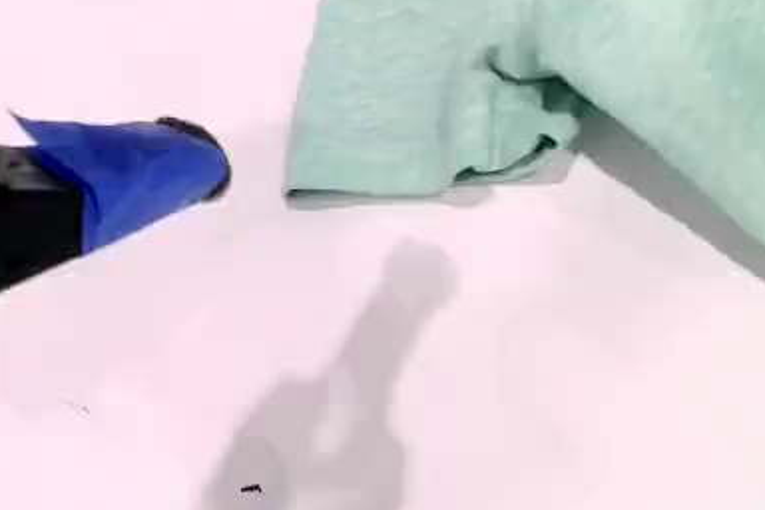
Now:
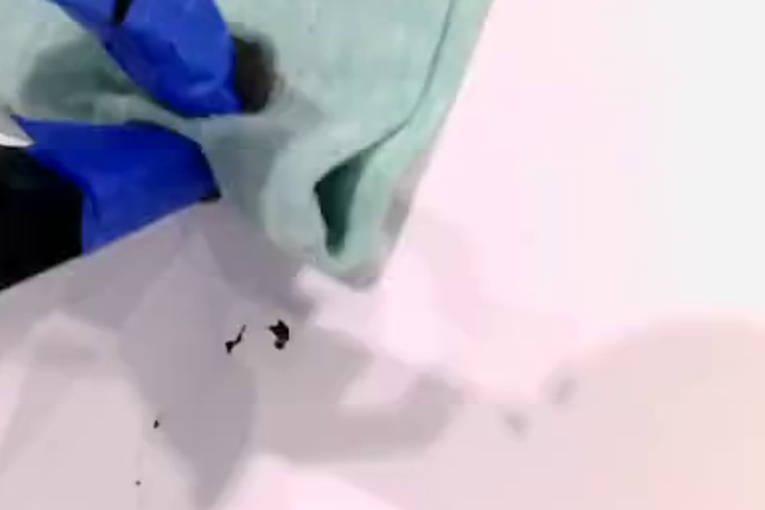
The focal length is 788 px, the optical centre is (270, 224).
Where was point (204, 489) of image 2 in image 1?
out of view
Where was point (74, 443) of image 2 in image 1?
out of view
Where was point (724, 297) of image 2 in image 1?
out of view
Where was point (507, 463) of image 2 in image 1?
out of view
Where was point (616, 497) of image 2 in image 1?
out of view
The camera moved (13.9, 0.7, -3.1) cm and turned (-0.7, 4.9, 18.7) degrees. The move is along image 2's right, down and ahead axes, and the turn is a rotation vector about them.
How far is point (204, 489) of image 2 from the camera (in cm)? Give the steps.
Same point in image 1: out of view, so can't triangulate
Estimated depth ~ 9.4 cm
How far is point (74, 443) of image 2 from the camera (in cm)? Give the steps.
Same point in image 1: out of view, so can't triangulate
Estimated depth ~ 10.8 cm
